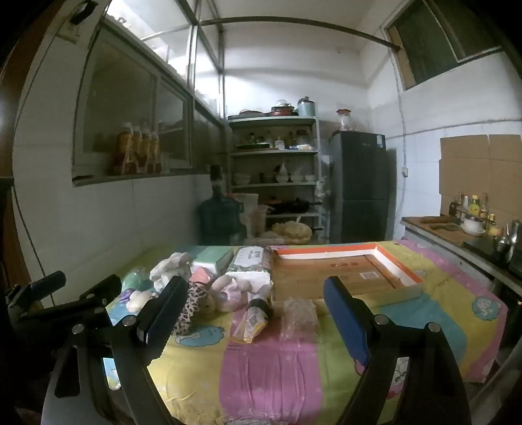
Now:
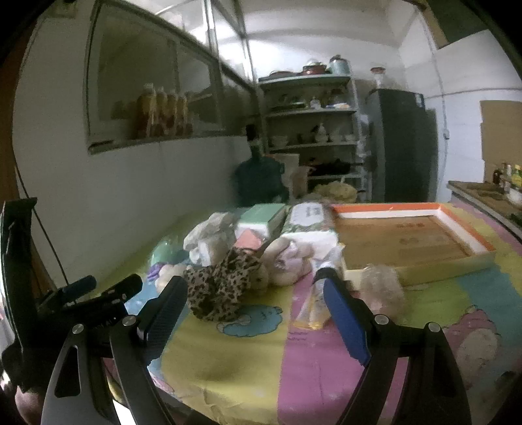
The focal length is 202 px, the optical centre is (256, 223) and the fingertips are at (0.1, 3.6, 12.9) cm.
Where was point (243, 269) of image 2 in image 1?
[194, 297]
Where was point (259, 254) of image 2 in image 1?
[208, 287]
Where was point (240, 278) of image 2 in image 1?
[192, 303]
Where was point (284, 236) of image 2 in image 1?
[227, 274]
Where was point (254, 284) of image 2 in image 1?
[204, 309]
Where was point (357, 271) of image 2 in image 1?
[281, 302]
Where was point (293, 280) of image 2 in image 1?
[233, 308]
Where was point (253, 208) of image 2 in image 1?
[207, 249]
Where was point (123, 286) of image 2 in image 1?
[105, 291]
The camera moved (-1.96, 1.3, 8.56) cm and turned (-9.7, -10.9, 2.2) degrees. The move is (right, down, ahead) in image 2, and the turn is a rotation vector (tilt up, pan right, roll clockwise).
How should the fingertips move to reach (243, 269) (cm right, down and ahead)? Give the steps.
Match in image 1: (194, 297)
Lens distortion: small
Without the rotation = (194, 297) rotated by (9.7, 10.9, -2.2) degrees = (238, 260)
Parallax in y = 260 - 269 = -9 px, too small to triangulate
Estimated depth: about 22.3 cm
Right of the camera = (x - centre x) * depth / focal length = (243 - 256) * 22.3 / 202 = -1.4 cm
Down from the camera = (y - centre y) * depth / focal length = (269 - 223) * 22.3 / 202 = 5.1 cm
Offset = (right, down, depth) - fingertips = (-1.4, 5.1, 22.3) - (0.1, 3.6, 12.9) = (-1.5, 1.5, 9.4) cm
Is that point where the fingertips would close? no
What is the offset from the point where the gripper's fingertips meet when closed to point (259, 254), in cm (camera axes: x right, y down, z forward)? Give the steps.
Match in image 1: (208, 287)
Lens distortion: small
Without the rotation = (208, 287) rotated by (9.7, 10.9, -2.2) degrees = (250, 251)
Parallax in x = 250 - 259 = -9 px, too small to triangulate
Estimated depth: about 28.9 cm
Right of the camera = (x - centre x) * depth / focal length = (259 - 256) * 28.9 / 202 = 0.4 cm
Down from the camera = (y - centre y) * depth / focal length = (254 - 223) * 28.9 / 202 = 4.4 cm
Offset = (right, down, depth) - fingertips = (0.4, 4.4, 28.9) - (0.1, 3.6, 12.9) = (0.3, 0.8, 16.0) cm
Is that point where the fingertips would close? no
